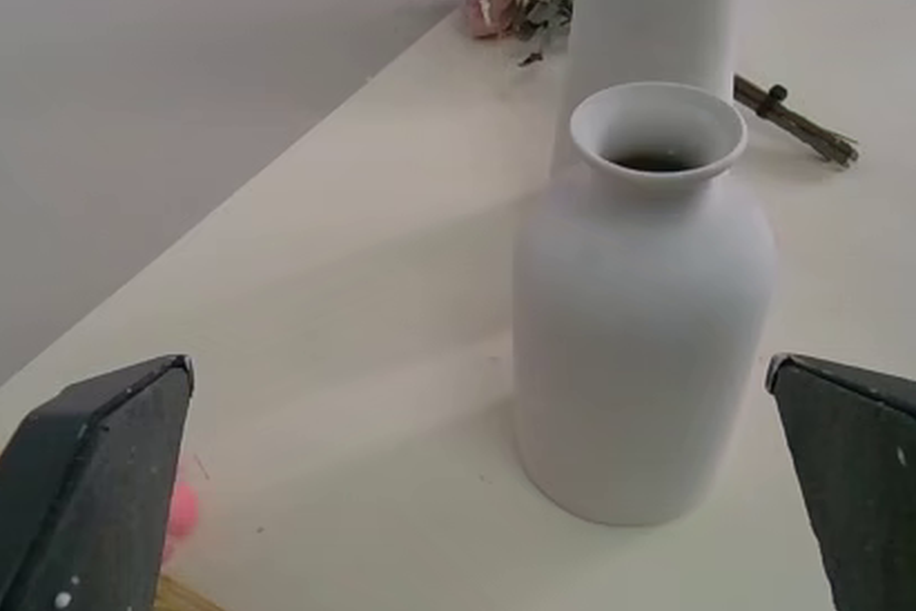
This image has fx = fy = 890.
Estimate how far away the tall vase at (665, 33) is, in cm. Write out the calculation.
Physical span ≈ 6.1 cm
Opposite edges: (571, 25), (731, 39)
Span in the image = sqrt((731 - 571)^2 + (39 - 25)^2) = 161 px
Distance = focal length * physical span / span in the image = 890 * 6.1 / 161 = 33.7 cm
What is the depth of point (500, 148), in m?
0.476
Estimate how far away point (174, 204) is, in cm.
48.2
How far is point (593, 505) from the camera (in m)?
0.301
